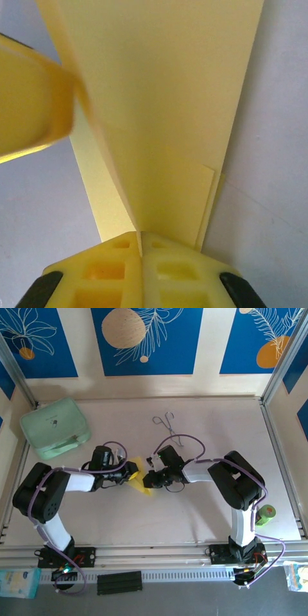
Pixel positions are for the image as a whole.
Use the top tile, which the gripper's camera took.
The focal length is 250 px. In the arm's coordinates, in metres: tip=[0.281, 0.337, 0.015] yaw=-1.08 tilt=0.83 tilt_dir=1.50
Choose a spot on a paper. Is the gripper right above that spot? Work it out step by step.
Paper: at (178, 96)
Going straight down, the gripper lands at: (149, 240)
Offset right in the picture ≈ 0.016 m
Offset up in the picture ≈ 0.053 m
Picture right, in the arm's axes = (cos(yaw), sin(yaw)) = (cos(-1.08), sin(-1.08)) = (0.471, -0.882)
Picture up, in the arm's axes = (-sin(yaw), cos(yaw)) = (0.882, 0.471)
Move = offset right × picture right + offset up × picture up = 0.016 × (0.471, -0.882) + 0.053 × (0.882, 0.471) = (0.054, 0.011) m
Goal = tip + move = (0.281, 0.337) + (0.054, 0.011) = (0.335, 0.348) m
Length of the move = √(0.054² + 0.011²) = 0.055 m
Lined up (within 0.02 m)? 0.055 ≥ 0.02, so no
